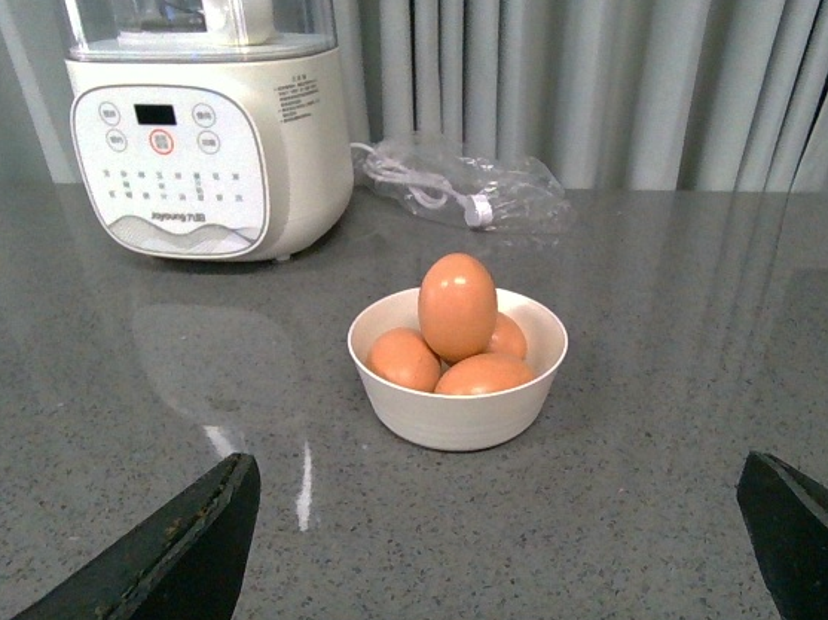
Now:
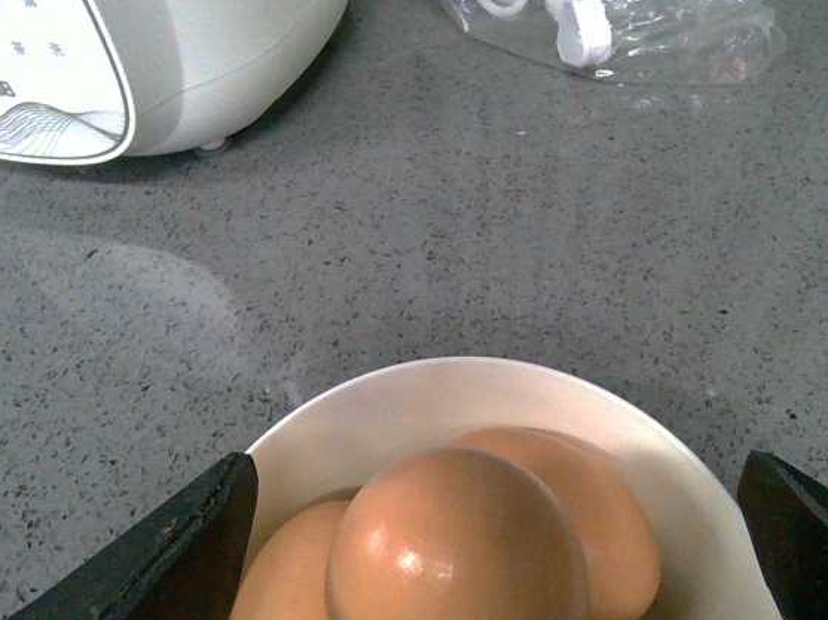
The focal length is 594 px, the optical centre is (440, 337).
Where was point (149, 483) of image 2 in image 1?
[297, 367]
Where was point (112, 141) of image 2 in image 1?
[249, 243]
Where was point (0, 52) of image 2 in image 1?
[208, 200]
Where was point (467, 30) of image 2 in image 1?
[415, 213]
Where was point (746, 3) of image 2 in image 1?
[556, 197]
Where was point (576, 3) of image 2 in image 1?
[473, 196]
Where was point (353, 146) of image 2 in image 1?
[363, 258]
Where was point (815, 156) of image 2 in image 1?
[594, 257]
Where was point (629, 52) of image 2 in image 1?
[501, 217]
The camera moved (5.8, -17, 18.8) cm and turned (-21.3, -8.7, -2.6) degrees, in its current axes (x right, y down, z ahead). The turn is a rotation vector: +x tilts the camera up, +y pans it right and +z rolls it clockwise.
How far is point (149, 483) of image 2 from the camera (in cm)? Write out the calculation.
Same point in image 1: (297, 367)
Lens distortion: small
Corrected for the turn = (297, 367) rotated by (21.3, 8.7, 2.6) degrees = (390, 136)
Disparity in y = 136 - 483 = -347 px
Pixels from centre = 136 - 337 = -201 px
Depth = (focal length * move down - pixels from centre * move ahead) / disparity = (594 * (-17) - (-201) * 18.8) / (-347) = (-10098 - (-3778.8)) / (-347) = -6319.2 / (-347) = 18.2 cm
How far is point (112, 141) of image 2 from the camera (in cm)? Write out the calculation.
Same point in image 1: (249, 243)
Lens distortion: small
Corrected for the turn = (249, 243) rotated by (21.3, 8.7, 2.6) degrees = (336, -9)
Disparity in x = 336 - 112 = 224 px
Pixels from centre = 336 - 440 = -104 px
Depth = (focal length * move right - pixels from centre * move ahead) / disparity = (594 * 5.8 - (-104) * 18.8) / 224 = (3445.2 - (-1955.2)) / 224 = 5400.4 / 224 = 24.1 cm
